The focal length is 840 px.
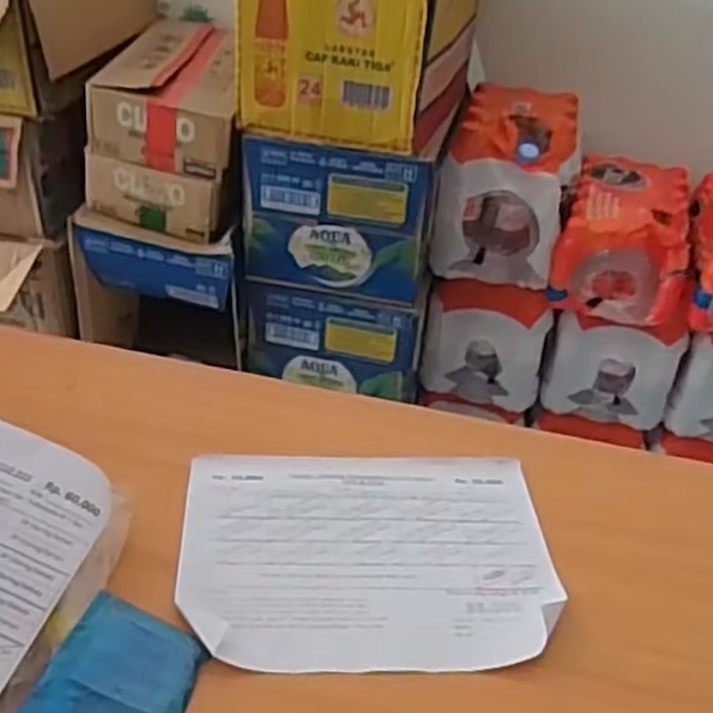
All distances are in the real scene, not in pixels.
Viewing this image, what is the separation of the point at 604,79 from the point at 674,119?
0.493ft

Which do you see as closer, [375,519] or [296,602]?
[296,602]

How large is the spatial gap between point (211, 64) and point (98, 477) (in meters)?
1.07

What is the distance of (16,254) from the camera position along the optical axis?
137.3 centimetres

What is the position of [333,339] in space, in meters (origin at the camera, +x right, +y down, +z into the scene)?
(-0.038, -0.023, 1.361)

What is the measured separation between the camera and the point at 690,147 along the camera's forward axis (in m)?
1.65

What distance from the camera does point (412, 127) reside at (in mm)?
1190

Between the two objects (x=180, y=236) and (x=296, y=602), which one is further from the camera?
(x=180, y=236)

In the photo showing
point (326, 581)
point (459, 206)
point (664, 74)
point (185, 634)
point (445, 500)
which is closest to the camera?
point (185, 634)

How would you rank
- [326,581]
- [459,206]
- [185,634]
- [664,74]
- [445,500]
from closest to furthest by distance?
[185,634], [326,581], [445,500], [459,206], [664,74]

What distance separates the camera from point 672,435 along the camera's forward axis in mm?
1459

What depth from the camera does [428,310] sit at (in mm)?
1436

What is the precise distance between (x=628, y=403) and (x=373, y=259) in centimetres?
51.4

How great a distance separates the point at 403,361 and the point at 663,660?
0.93m

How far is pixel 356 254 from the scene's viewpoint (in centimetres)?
128.0

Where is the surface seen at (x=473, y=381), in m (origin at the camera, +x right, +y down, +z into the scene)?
(0.199, 0.047, 1.447)

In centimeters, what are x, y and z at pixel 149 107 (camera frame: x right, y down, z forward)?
(-30.1, -35.6, 125.6)

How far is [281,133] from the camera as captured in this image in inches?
48.67

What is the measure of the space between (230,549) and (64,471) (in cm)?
10.3

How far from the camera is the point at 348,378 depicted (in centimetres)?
138.1

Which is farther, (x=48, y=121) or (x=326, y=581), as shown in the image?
(x=48, y=121)

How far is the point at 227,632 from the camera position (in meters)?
0.42

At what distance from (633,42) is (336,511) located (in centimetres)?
140.7
